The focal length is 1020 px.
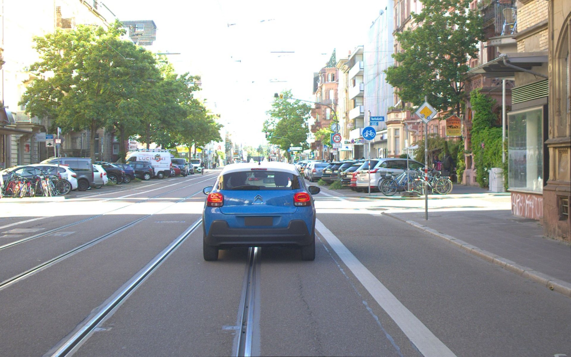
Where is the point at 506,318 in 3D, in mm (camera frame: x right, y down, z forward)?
(2204, 1417, 10105)

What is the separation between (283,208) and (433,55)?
39.1m

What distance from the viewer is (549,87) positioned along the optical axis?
23895mm

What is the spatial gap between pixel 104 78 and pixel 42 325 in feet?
174

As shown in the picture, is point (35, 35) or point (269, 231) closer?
point (269, 231)

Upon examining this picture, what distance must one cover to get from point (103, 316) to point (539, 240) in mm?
10972

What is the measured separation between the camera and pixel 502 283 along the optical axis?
13127 millimetres

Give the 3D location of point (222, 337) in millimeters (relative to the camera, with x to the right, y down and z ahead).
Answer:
(-530, 1394, 8816)

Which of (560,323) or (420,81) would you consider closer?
(560,323)

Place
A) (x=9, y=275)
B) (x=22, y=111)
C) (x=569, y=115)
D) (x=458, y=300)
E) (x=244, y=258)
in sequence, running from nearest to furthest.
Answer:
(x=458, y=300) < (x=9, y=275) < (x=244, y=258) < (x=569, y=115) < (x=22, y=111)

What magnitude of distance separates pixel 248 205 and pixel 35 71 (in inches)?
2376

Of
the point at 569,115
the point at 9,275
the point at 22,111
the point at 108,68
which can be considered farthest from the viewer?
the point at 22,111

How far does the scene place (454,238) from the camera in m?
20.2

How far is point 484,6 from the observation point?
6024 cm

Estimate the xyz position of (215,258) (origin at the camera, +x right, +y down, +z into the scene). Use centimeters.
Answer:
(-100, 122, 1494)

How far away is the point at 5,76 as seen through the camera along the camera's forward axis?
6673cm

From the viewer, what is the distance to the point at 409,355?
8.06m

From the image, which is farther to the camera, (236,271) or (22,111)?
(22,111)

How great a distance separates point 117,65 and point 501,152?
25407mm

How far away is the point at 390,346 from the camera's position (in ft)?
27.7

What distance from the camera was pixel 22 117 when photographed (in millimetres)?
64831

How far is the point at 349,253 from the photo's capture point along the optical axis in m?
16.5

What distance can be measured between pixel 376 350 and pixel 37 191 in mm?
35953
